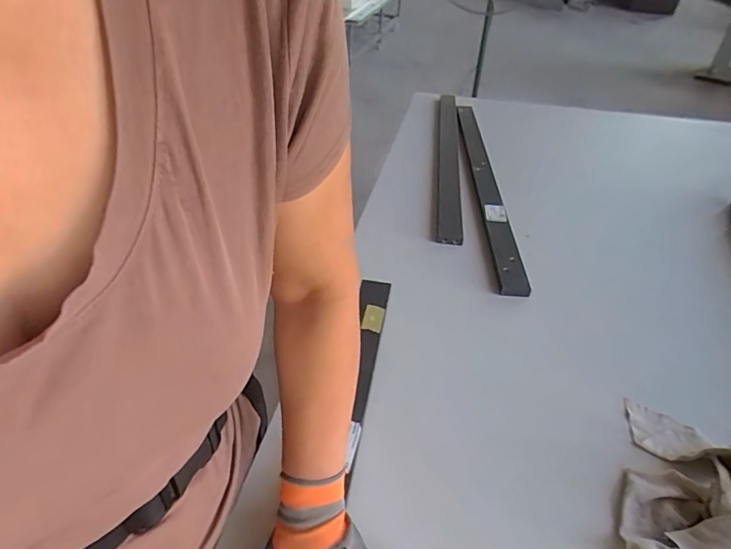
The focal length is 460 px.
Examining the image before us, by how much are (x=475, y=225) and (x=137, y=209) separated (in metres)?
0.903

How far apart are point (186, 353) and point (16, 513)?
0.098m

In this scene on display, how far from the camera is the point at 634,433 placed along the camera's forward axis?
0.630 m

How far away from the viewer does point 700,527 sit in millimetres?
500

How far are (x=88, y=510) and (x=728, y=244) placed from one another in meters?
1.442

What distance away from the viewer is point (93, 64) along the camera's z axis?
172 millimetres

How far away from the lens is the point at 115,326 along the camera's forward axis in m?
0.207

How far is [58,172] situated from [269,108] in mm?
94

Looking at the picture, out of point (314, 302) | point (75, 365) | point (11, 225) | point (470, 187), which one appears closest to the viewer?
point (11, 225)

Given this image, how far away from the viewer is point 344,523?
450 millimetres

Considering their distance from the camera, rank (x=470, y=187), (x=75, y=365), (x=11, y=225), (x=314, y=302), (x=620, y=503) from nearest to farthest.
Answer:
(x=11, y=225) < (x=75, y=365) < (x=314, y=302) < (x=620, y=503) < (x=470, y=187)

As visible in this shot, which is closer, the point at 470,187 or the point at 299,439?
the point at 299,439

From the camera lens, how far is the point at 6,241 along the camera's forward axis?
0.179 metres

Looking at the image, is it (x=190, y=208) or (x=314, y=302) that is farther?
(x=314, y=302)

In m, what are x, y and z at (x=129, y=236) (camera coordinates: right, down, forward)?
(-0.100, -0.016, 0.197)

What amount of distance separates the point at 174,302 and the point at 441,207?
89.7 centimetres

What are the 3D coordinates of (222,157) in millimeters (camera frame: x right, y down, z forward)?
(-68, -55, 220)

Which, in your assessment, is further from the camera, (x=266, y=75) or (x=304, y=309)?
(x=304, y=309)

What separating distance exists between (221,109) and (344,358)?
0.267m

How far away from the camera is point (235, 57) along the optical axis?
8.05 inches

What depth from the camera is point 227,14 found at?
0.195 m

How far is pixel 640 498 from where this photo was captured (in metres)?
0.547

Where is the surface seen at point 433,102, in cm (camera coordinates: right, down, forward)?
(24.2, -61.3, 164.7)
